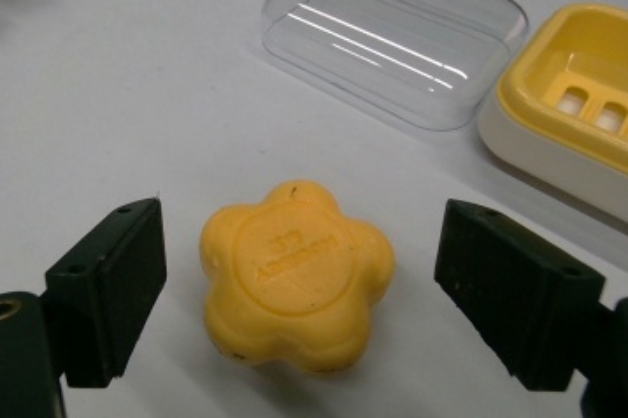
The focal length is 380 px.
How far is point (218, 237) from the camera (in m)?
0.122
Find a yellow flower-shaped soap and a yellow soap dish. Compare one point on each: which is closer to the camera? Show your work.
Yellow flower-shaped soap: pixel (297, 276), depth ≈ 11.1 cm
Yellow soap dish: pixel (590, 93), depth ≈ 18.6 cm
Compare the depths: 11.1 < 18.6
Answer: yellow flower-shaped soap
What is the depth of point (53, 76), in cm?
21.7
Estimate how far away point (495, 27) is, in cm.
23.0
